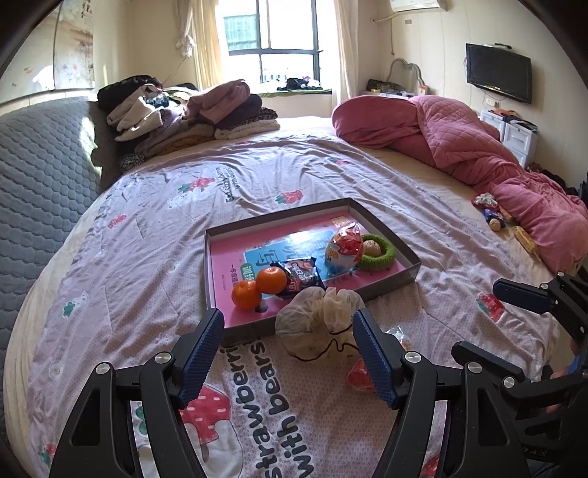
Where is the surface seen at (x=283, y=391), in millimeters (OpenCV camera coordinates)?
(-7, 146, 207)

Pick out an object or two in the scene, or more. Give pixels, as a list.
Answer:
- tied white mesh pouch (315, 322)

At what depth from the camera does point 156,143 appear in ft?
3.34

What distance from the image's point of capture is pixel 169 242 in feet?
1.36

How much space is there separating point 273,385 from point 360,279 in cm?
19.0

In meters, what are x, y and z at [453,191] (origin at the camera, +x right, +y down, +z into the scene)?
(0.508, -0.189, 0.558)

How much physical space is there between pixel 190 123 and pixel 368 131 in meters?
0.97

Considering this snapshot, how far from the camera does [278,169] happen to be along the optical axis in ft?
2.12

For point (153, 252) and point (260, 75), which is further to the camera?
point (260, 75)

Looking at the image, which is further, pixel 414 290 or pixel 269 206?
pixel 269 206

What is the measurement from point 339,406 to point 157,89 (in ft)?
5.36

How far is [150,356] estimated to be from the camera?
23.5cm

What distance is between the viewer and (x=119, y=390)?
5.6cm

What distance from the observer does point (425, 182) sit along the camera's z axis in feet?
1.95

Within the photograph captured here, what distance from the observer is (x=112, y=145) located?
87.6 cm

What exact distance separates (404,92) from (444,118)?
233.1 centimetres

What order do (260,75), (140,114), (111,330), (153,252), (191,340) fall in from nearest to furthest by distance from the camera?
1. (191,340)
2. (111,330)
3. (153,252)
4. (140,114)
5. (260,75)

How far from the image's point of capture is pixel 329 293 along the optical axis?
0.23m
